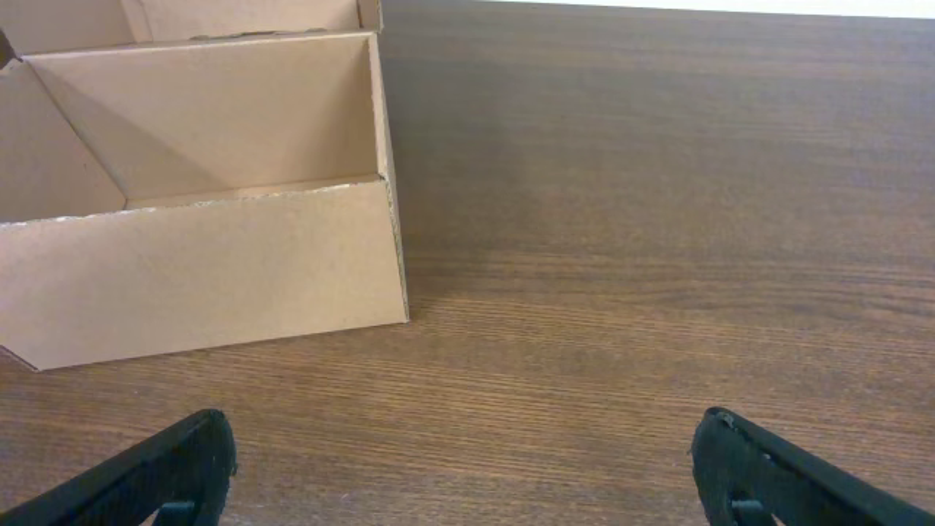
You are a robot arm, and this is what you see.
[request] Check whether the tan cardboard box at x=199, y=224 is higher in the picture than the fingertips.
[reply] Yes.
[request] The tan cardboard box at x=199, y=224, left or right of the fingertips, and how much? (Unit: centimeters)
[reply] 10.7 centimeters to the left, roughly.
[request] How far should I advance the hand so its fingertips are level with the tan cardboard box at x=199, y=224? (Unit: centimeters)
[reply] Estimated 10.4 centimeters.
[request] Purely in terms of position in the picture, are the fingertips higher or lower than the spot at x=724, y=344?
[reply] The fingertips are lower in the picture.
